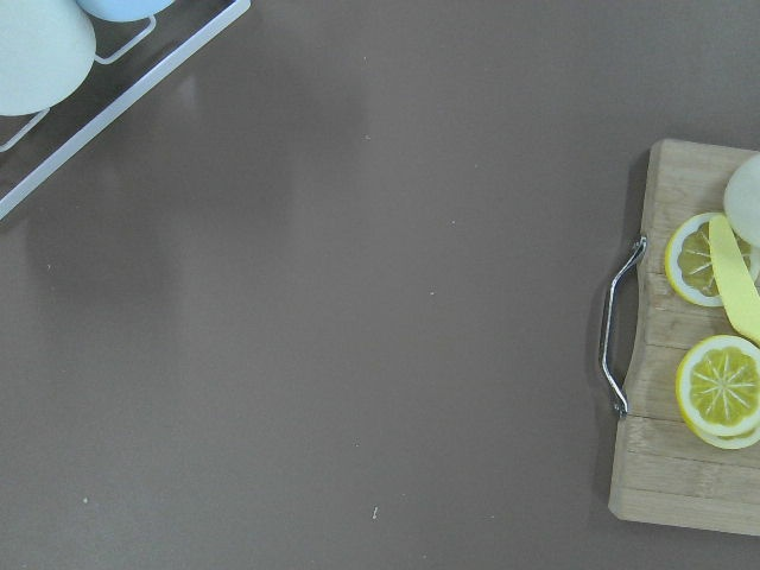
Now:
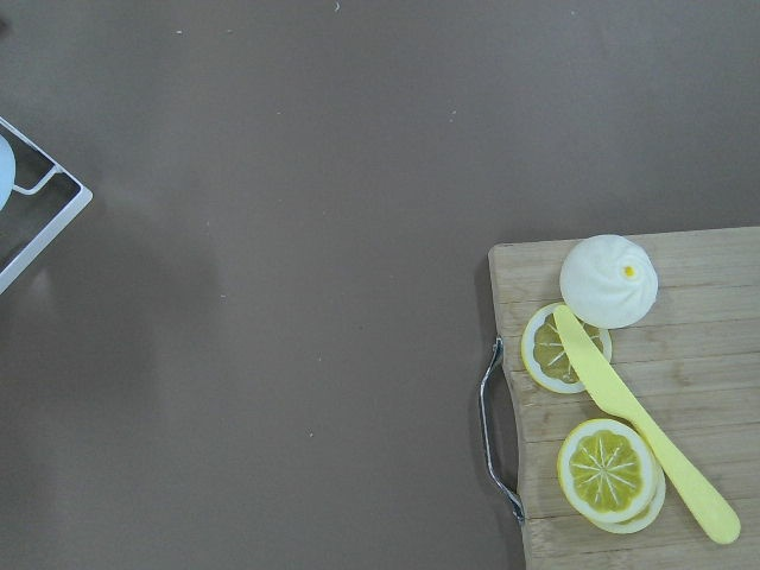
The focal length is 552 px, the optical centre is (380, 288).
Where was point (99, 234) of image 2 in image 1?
[251, 47]
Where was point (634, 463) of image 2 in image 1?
[754, 385]
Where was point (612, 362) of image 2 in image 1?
[756, 283]
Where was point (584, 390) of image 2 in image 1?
[721, 305]
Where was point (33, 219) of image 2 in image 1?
[187, 19]
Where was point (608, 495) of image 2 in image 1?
[720, 409]
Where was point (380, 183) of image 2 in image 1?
[553, 47]
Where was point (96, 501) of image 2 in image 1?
[219, 312]
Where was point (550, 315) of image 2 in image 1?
[705, 223]
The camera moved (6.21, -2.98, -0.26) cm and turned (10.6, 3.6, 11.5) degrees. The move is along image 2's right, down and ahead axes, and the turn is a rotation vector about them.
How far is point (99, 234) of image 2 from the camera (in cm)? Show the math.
In image 1: (251, 47)
Lens distortion: small
Corrected for the turn = (251, 47) rotated by (-10.6, -3.6, -11.5) degrees = (188, 189)
Disparity in x = 188 - 99 = 89 px
Pixels from centre = 188 - 380 = -192 px
Depth = (focal length × move right - pixels from centre × move ahead) / disparity = (552 × 6.21 - (-192) × (-0.26)) / 89 = (3427.92 - 49.92) / 89 = 3378 / 89 = 38.0 cm
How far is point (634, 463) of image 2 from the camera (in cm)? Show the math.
In image 1: (754, 385)
Lens distortion: small
Corrected for the turn = (754, 385) rotated by (-10.6, -3.6, -11.5) degrees = (740, 413)
Disparity in x = 740 - 634 = 106 px
Pixels from centre = 740 - 380 = 360 px
Depth = (focal length × move right - pixels from centre × move ahead) / disparity = (552 × 6.21 - 360 × (-0.26)) / 106 = (3427.92 - (-93.6)) / 106 = 3521.52 / 106 = 33.2 cm
